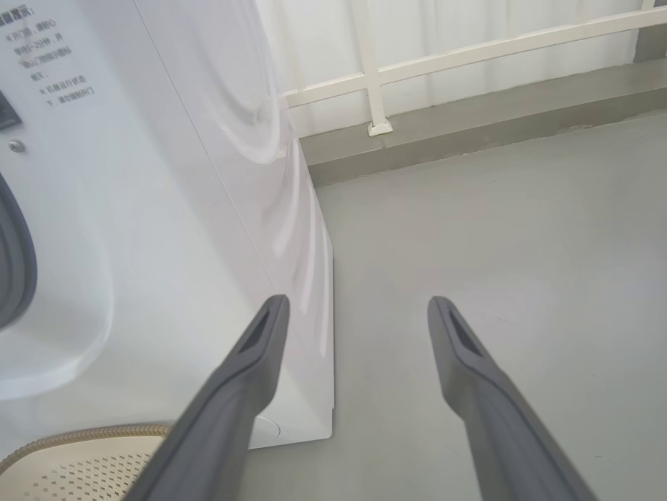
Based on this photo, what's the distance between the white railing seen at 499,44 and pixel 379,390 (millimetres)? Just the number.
1022
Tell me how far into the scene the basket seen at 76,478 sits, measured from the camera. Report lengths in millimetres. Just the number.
448
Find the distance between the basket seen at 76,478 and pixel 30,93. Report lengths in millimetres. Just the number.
498
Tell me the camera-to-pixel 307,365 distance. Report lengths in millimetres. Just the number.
405
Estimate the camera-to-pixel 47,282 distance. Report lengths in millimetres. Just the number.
302
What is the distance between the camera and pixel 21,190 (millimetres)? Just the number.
252
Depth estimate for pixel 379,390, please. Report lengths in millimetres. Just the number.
510
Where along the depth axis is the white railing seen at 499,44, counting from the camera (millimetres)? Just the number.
1012
